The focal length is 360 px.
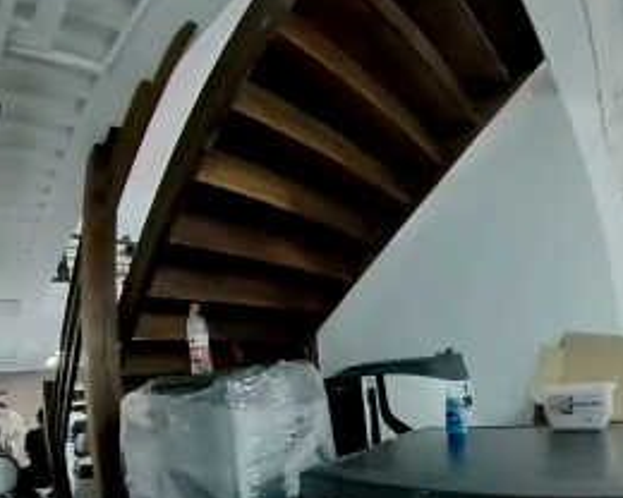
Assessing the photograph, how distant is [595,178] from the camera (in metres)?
1.61

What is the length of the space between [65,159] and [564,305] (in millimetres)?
2794

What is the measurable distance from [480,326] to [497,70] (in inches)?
51.34

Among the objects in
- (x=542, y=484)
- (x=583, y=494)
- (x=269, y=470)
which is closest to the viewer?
(x=583, y=494)

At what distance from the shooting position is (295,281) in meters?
2.16

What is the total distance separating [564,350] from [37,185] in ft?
10.03

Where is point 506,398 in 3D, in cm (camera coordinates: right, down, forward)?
(96.5, 67.1, 152.2)

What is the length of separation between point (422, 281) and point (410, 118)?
32.88 inches

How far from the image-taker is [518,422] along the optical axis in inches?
57.11

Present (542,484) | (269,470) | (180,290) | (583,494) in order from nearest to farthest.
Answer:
(583,494), (542,484), (269,470), (180,290)

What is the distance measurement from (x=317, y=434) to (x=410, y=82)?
1535mm

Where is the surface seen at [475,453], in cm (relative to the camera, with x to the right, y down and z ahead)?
(31.6, 36.4, 56.3)

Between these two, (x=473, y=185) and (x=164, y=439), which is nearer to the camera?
(x=164, y=439)

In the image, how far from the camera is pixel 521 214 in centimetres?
173.1

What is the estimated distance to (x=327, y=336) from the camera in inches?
90.59

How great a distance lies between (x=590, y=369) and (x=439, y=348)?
0.88m

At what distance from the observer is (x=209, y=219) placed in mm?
1583

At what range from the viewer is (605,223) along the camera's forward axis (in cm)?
148.4

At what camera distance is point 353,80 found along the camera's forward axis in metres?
1.46

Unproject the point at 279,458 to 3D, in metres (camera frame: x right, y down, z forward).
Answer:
(-0.092, 0.563, 0.866)

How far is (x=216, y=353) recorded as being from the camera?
1906 millimetres

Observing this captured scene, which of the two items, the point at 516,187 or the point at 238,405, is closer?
the point at 238,405

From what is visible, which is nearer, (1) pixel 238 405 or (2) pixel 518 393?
(1) pixel 238 405
